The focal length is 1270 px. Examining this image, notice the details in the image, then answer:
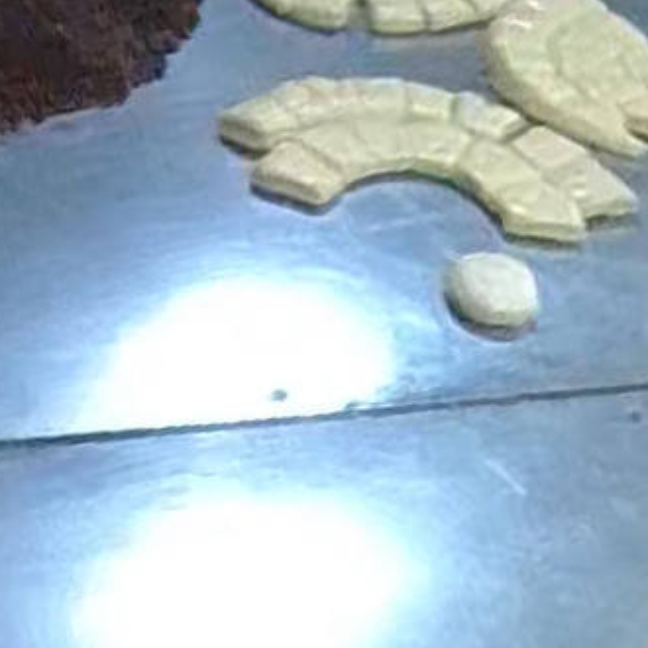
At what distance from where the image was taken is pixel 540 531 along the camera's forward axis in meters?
0.732

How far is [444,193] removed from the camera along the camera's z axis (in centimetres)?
94.4

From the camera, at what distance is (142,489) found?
0.715 m

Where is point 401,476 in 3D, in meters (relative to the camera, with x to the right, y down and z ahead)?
(0.045, 0.088, 0.747)

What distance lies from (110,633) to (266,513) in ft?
0.377

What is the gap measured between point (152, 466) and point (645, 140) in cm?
53.8

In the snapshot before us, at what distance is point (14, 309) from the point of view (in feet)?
2.716

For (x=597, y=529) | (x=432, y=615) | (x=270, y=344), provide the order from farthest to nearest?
(x=270, y=344) > (x=597, y=529) > (x=432, y=615)

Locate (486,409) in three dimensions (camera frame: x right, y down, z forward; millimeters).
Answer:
(100, 53, 799)

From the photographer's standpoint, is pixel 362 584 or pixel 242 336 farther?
pixel 242 336

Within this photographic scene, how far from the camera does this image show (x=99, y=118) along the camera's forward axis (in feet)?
3.195

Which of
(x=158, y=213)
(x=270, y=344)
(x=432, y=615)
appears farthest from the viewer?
(x=158, y=213)

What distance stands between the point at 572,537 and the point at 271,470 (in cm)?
17.3

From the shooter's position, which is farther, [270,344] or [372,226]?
[372,226]

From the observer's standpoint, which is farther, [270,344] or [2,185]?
[2,185]

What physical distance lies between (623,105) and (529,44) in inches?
4.13

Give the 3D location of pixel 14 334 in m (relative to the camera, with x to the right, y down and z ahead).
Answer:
(-0.199, 0.007, 0.806)

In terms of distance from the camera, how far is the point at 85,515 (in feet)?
2.280

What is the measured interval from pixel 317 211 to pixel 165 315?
16.0 centimetres

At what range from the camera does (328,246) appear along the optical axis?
90.0 cm

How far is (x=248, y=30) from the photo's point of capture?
1.146 meters

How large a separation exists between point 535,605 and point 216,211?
14.65 inches

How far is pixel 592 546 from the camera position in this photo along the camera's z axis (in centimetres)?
72.8
